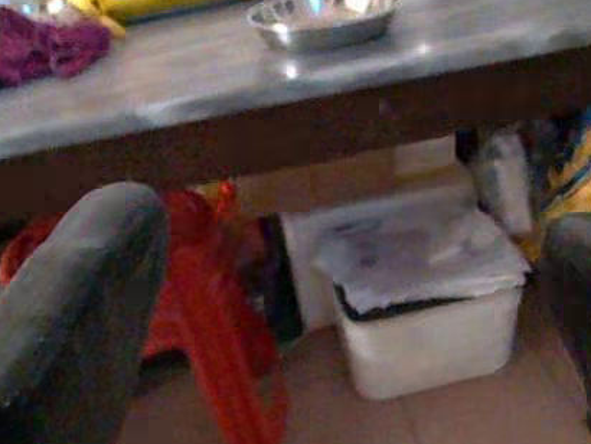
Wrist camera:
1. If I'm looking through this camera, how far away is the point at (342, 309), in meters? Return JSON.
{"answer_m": 0.92}
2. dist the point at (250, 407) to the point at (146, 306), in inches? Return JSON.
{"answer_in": 31}
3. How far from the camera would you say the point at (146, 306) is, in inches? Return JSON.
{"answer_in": 4}
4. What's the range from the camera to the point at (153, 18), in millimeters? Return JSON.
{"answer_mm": 739}
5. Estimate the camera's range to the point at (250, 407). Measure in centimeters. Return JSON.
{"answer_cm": 83}
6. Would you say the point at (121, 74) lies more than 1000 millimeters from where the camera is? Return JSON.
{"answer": false}
